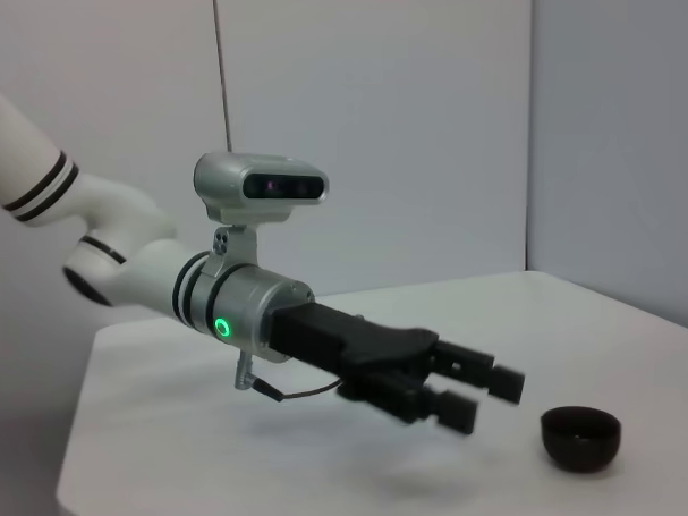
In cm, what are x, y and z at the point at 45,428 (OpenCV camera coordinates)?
(-35.3, 20.2, 82.0)

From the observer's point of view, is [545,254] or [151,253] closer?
[151,253]

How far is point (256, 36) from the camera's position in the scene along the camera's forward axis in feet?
2.624

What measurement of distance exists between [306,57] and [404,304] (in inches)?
12.56

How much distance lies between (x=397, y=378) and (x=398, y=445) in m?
0.108

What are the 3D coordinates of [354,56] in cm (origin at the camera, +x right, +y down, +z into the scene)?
(1.2, -24.4, 83.4)

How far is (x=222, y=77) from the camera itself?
80.2 centimetres

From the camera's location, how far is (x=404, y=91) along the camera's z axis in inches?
33.88

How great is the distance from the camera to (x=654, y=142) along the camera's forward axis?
733mm

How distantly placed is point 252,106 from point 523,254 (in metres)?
0.426

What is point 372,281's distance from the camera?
2.990 feet

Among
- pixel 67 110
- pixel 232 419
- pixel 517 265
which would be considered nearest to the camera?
pixel 232 419

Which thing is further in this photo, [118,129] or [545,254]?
[545,254]

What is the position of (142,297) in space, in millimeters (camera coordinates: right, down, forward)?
(-151, 30, 517)

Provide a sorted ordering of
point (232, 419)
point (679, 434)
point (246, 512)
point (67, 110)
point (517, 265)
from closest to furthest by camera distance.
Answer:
point (246, 512) → point (679, 434) → point (232, 419) → point (67, 110) → point (517, 265)

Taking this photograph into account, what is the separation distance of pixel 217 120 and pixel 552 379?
476mm

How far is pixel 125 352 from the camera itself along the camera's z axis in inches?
28.38

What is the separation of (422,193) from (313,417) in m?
0.430

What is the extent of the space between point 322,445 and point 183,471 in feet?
0.328

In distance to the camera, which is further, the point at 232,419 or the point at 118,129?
the point at 118,129

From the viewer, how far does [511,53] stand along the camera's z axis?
88.5 cm

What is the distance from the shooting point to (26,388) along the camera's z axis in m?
0.803

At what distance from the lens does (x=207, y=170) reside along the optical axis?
0.454 meters
